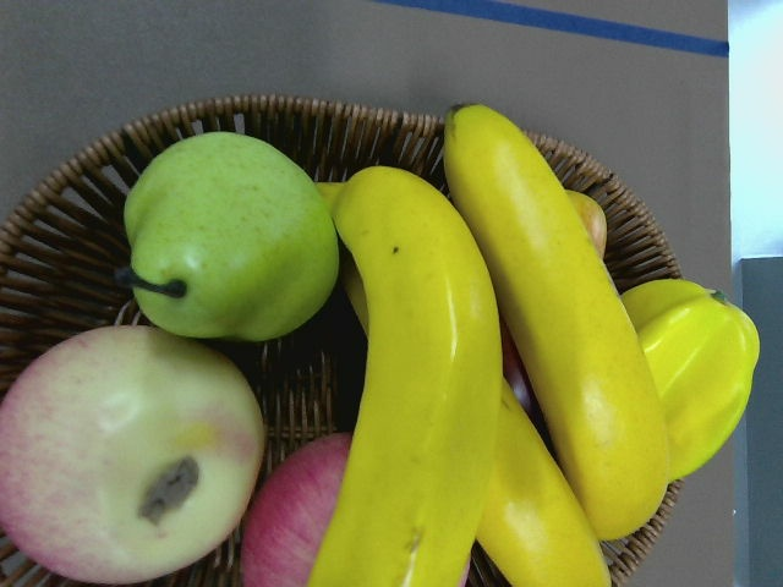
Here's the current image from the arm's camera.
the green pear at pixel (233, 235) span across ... 0.066 metres.
